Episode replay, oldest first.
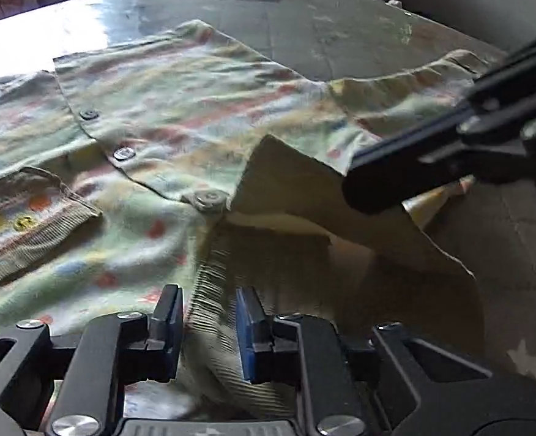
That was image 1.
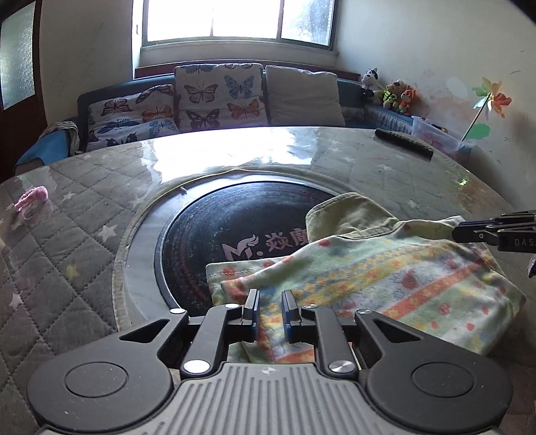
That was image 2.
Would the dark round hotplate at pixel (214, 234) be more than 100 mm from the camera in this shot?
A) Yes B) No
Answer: A) Yes
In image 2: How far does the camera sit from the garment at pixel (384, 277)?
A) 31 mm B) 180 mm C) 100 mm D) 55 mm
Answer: B) 180 mm
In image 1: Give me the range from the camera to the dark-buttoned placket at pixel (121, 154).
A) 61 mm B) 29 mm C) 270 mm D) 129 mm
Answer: C) 270 mm
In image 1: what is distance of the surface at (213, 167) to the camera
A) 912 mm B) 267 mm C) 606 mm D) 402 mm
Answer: B) 267 mm
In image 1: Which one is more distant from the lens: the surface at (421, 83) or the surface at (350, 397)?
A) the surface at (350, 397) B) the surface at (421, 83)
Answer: B) the surface at (421, 83)
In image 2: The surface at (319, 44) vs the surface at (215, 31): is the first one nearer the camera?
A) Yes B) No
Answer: B) No
